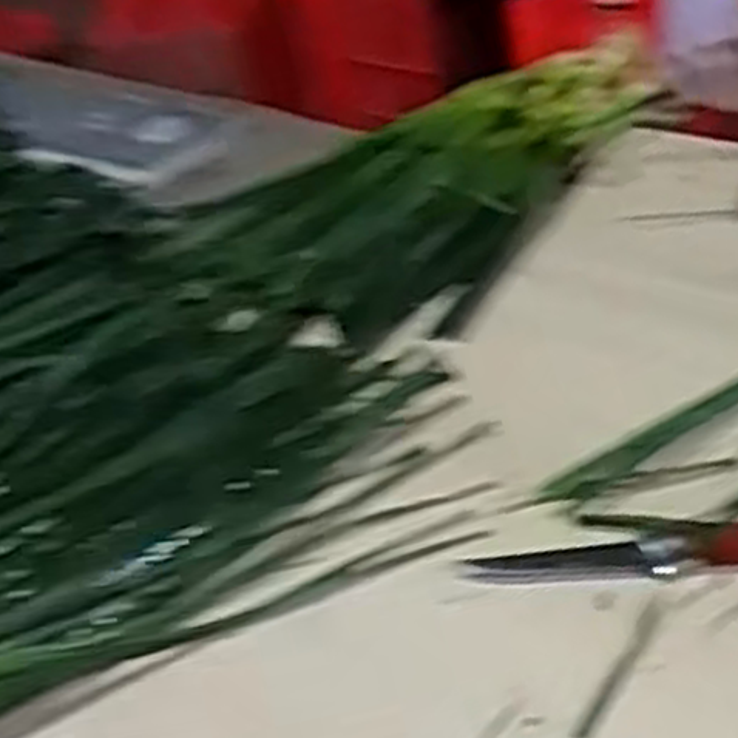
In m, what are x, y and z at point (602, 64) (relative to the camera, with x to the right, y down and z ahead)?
(0.277, -0.360, 1.408)

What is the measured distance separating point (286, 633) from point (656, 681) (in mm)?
231

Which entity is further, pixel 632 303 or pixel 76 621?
pixel 632 303

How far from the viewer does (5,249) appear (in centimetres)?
102.7

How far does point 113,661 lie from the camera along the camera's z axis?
74.5cm

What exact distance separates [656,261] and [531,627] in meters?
0.475

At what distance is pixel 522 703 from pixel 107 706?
0.252m

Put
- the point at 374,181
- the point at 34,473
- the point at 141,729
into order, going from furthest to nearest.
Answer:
the point at 374,181 → the point at 34,473 → the point at 141,729

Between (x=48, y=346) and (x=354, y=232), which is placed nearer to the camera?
(x=48, y=346)

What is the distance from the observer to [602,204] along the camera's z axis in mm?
1191

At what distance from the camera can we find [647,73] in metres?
1.383

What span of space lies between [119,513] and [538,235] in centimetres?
50.4

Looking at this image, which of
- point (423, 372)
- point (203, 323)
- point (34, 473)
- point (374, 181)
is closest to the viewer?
point (34, 473)

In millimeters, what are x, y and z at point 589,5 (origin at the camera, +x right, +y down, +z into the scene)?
(520, -856, 2817)

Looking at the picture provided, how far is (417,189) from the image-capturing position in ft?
3.742

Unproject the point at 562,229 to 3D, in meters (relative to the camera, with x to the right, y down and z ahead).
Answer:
(0.185, -0.133, 1.131)

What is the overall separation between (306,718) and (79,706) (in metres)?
0.146

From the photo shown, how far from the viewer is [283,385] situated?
91.1 centimetres

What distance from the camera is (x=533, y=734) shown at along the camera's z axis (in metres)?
0.651

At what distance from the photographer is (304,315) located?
102.3 centimetres

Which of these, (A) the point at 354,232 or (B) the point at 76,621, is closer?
(B) the point at 76,621

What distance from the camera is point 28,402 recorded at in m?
0.898

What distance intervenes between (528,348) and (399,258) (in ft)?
0.546
